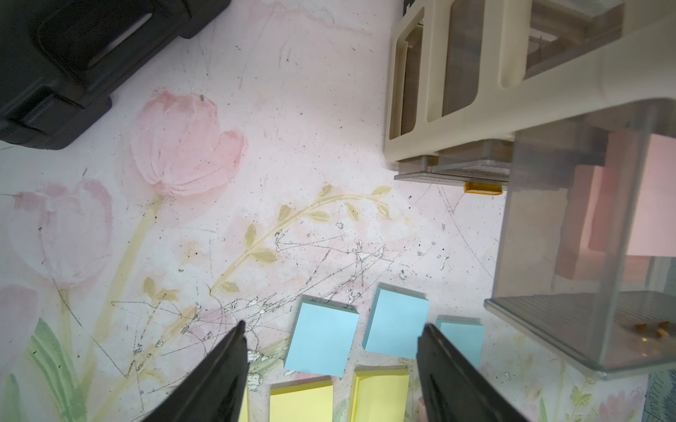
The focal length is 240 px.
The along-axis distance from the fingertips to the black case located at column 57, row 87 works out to 14 centimeters.
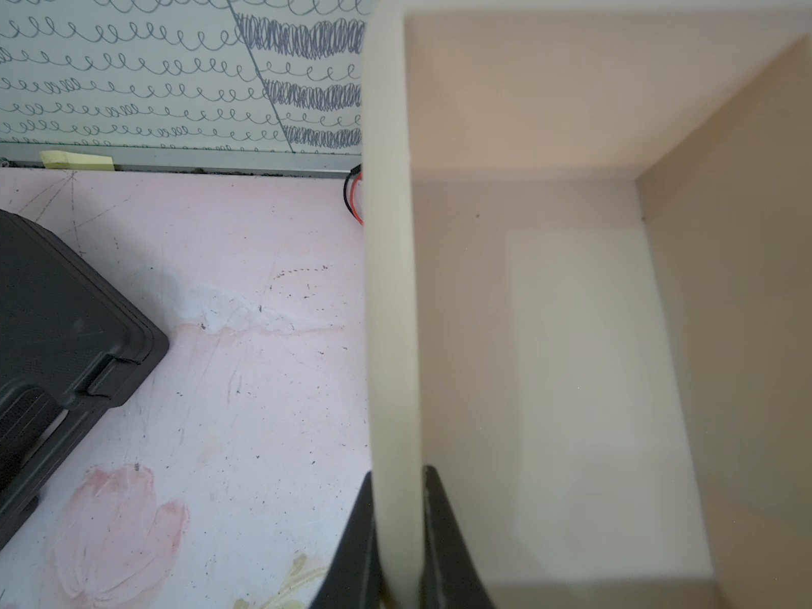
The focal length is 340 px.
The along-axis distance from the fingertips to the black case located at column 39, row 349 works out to 16 centimeters.
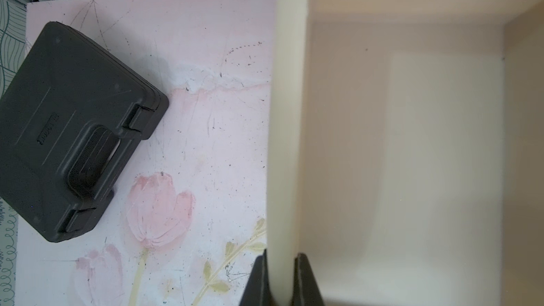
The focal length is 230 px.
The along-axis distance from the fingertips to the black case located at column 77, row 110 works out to 23 centimeters.
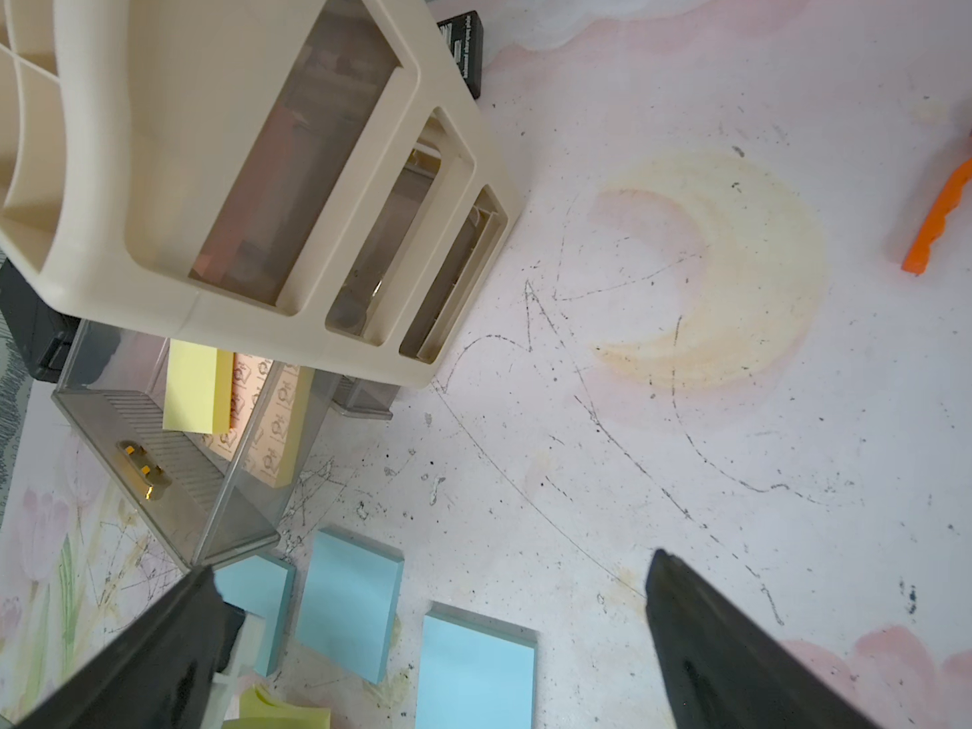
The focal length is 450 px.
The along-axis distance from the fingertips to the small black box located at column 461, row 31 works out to 38 centimeters.
